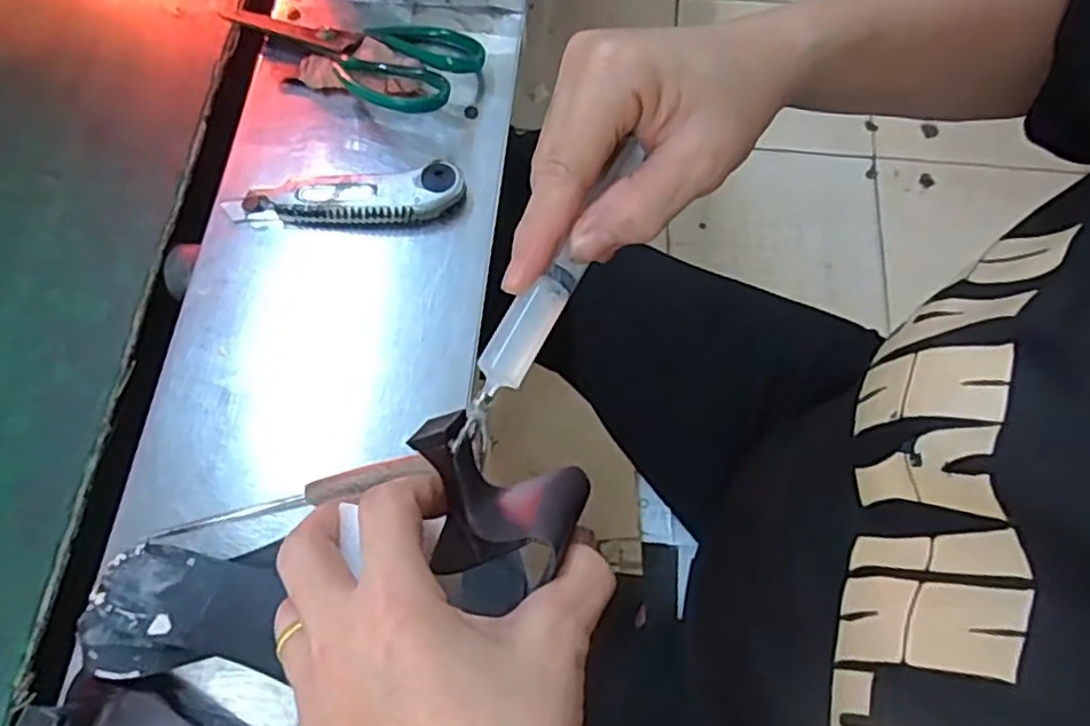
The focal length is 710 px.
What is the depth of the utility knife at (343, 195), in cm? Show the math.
Edge pixels: (229, 218), (466, 184)
Actual span across the view ≈ 16.2 cm
Apparent span = √((466 - 229)² + (218 - 184)²) = 239 px
Distance = focal length · actual span / apparent span = 710 · 16.2 / 239 = 48.1 cm
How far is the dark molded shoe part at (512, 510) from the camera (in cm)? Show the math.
Edge pixels: (427, 421), (553, 579)
Actual span across the view ≈ 7.4 cm
Apparent span = √((553 - 427)² + (579 - 421)²) = 202 px
Distance = focal length · actual span / apparent span = 710 · 7.4 / 202 = 26.0 cm
